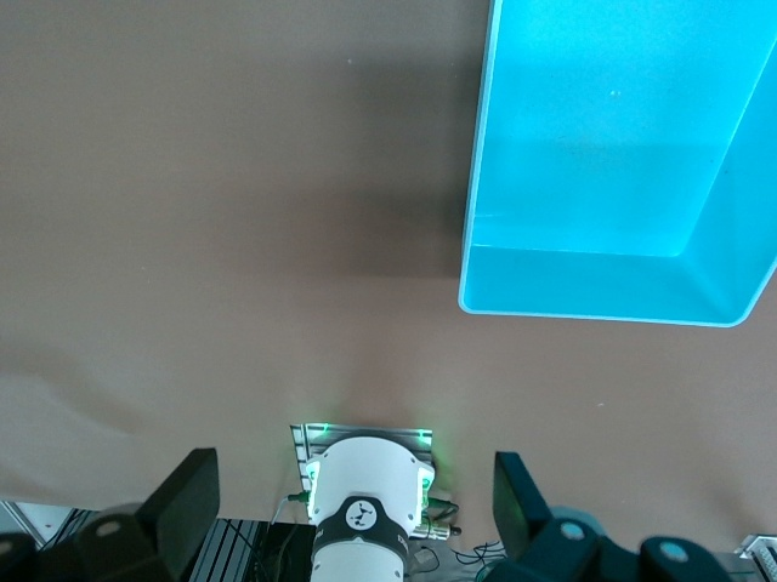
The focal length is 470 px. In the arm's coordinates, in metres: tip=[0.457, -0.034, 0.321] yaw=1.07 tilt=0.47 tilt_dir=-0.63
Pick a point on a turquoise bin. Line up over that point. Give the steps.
Turquoise bin: pixel (624, 178)
Spot straight below the gripper: (397, 167)
Gap right in the image ≈ 0.207 m
Gap up in the image ≈ -0.007 m
Image right, in the arm's axes = (cos(yaw), sin(yaw)) = (cos(1.07), sin(1.07)) = (0.480, 0.877)
Image up, in the arm's axes = (-sin(yaw), cos(yaw)) = (-0.877, 0.480)
Move = gap right × image right + gap up × image up = 0.207 × (0.480, 0.877) + (-0.007) × (-0.877, 0.480) = (0.105, 0.178) m
Goal = tip + move = (0.457, -0.034) + (0.105, 0.178) = (0.562, 0.144) m
Distance to move = √(0.105² + 0.178²) = 0.207 m
Lined up already (within 0.02 m)? 0.207 ≥ 0.02, so no
